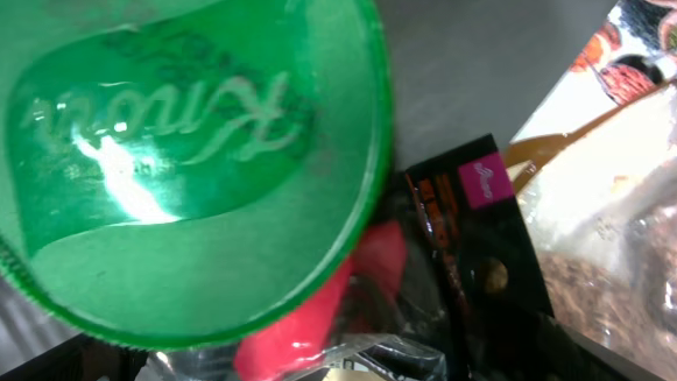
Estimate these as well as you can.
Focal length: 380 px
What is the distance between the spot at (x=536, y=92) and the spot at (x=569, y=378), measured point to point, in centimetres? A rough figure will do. 9 cm.
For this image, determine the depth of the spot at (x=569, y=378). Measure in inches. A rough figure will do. 3 in.
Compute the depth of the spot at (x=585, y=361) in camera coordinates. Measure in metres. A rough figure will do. 0.07 m.
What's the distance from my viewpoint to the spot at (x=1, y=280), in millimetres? 159 mm.
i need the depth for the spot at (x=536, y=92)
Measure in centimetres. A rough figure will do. 12 cm.
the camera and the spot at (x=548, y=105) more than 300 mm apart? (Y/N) N.
